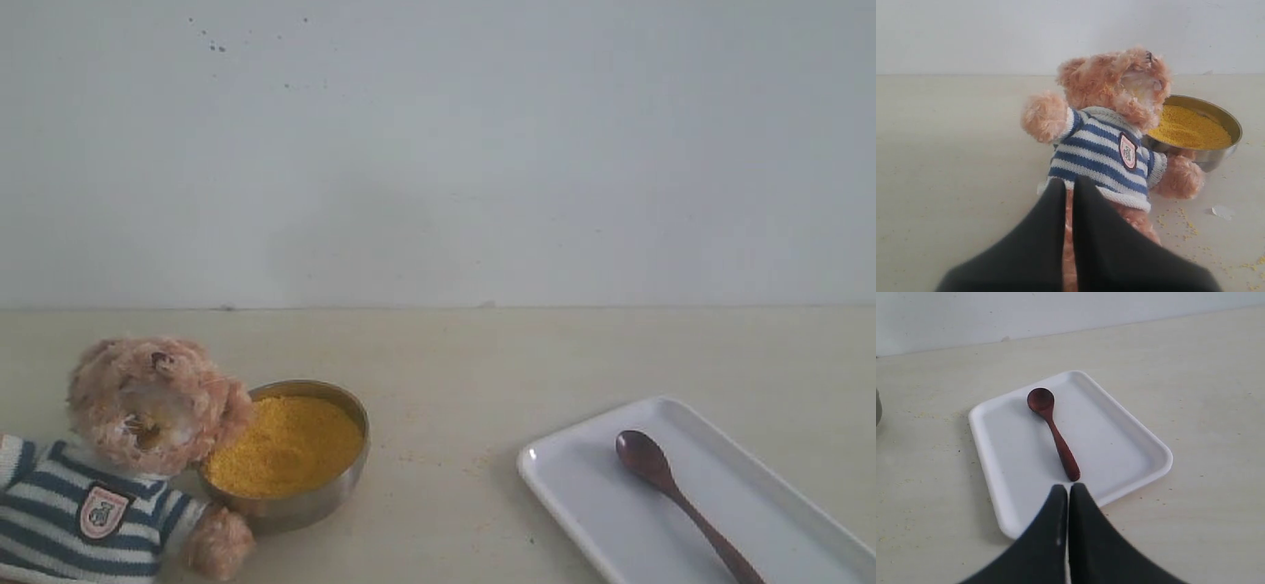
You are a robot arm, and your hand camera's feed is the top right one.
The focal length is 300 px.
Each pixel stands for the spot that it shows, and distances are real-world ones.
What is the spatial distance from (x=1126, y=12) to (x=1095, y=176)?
46.8 centimetres

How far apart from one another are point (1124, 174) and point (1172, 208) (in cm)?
13.8

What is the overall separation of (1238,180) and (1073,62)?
27.0 centimetres

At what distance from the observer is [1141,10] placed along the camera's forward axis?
1.996 ft

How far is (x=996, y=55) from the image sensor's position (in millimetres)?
655

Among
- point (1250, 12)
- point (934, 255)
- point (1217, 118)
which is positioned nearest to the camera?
point (934, 255)

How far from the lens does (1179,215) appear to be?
35.2cm

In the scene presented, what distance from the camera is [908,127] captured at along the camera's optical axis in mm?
500

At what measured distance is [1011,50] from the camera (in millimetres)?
648

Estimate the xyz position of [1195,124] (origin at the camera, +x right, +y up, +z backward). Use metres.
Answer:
(0.183, 0.012, -0.434)

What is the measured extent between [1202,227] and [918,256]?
304 mm

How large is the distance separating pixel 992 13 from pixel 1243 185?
53.0 cm

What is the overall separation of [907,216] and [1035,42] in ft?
1.394

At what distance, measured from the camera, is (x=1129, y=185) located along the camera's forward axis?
0.259m

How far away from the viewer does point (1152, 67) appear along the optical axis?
1.038ft

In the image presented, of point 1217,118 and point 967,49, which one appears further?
point 967,49

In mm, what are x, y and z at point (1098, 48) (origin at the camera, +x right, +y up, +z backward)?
(63, 183, -652)

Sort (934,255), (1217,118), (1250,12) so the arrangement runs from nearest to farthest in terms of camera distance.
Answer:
(934,255) → (1217,118) → (1250,12)

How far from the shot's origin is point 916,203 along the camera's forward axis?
0.362 metres

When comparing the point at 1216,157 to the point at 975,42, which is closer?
the point at 1216,157

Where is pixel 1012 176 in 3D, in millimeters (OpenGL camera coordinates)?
(-77, -60, -404)

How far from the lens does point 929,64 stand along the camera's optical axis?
0.662 metres

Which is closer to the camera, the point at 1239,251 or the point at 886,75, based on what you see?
the point at 1239,251
